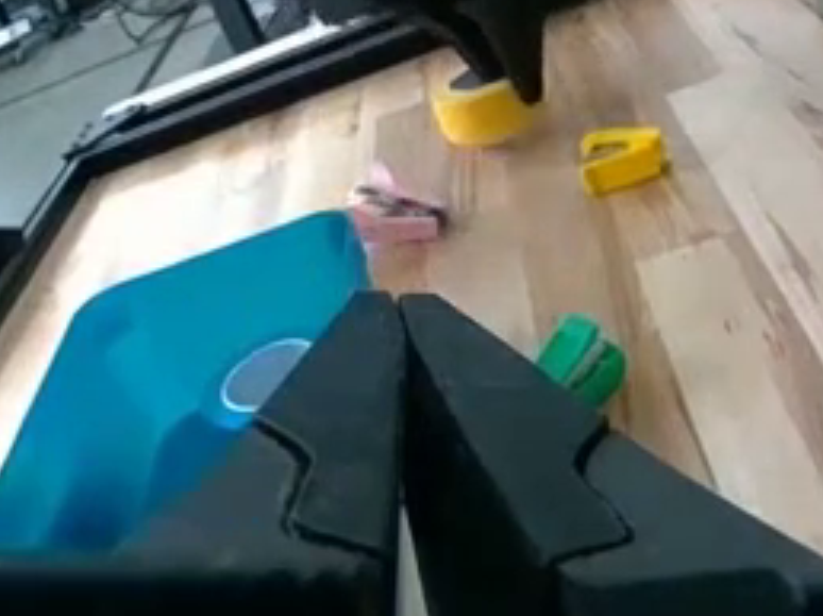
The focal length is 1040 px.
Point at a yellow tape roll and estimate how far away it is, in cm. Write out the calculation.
Position in the image: (483, 113)
Edges: (435, 110), (531, 110)
Size in pixels = 531 - 435 = 96 px
True size: about 5.2 cm
Depth = focal length * true size / size in pixels = 1040 * 5.2 / 96 = 56.3 cm
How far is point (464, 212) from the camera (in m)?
0.496
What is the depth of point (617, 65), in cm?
57.3
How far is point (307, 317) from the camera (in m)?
0.434
